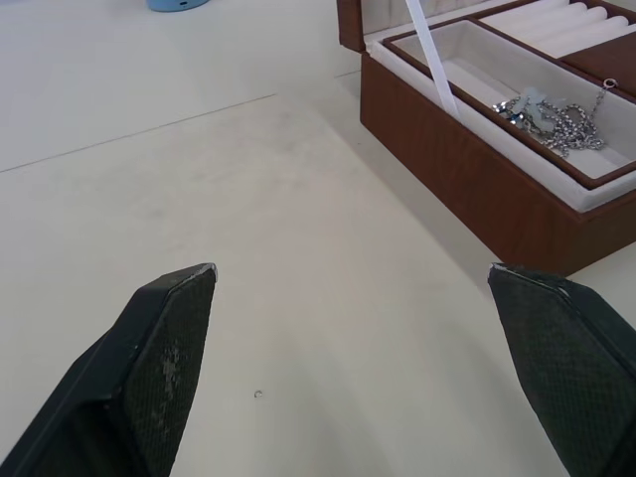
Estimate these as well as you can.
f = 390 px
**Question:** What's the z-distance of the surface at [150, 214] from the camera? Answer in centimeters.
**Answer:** 23.6 cm, roughly.

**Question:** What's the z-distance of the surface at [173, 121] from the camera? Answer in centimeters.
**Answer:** Somewhere near 30.2 cm.

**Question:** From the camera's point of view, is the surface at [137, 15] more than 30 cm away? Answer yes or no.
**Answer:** Yes

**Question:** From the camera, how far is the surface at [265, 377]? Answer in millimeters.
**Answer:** The camera is 165 mm from the surface at [265, 377].

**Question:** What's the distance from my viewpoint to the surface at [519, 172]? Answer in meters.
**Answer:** The camera is 0.167 m from the surface at [519, 172].

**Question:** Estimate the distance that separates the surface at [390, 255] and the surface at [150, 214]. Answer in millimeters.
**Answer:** Approximately 143 mm.

